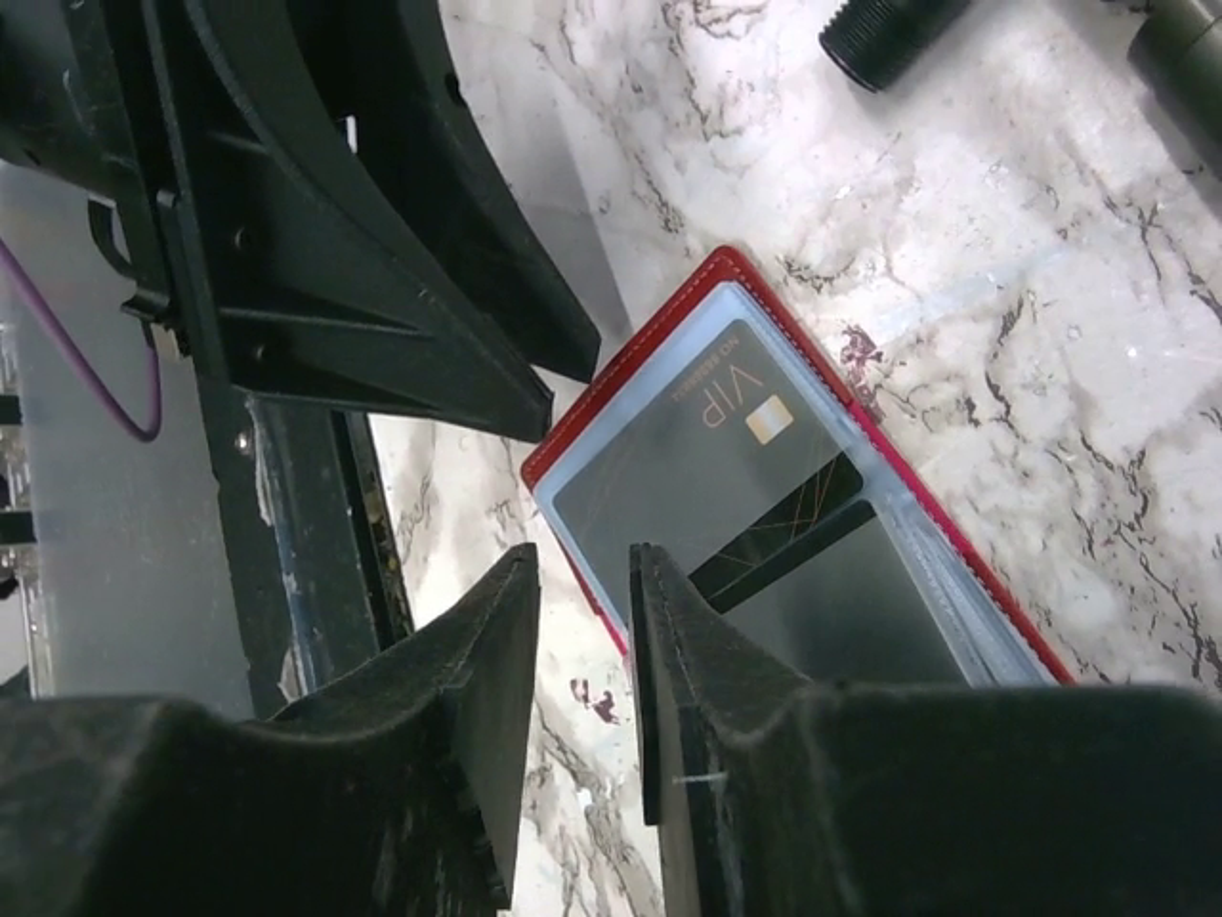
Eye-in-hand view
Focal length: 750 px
Operator: Estimate the camera's range to the grey VIP card at (732, 438). In metres, please.
Robot: About 0.196m.
Operator: What would you say the width of the grey VIP card at (732, 438) is in metres?
Robot: About 0.044m.
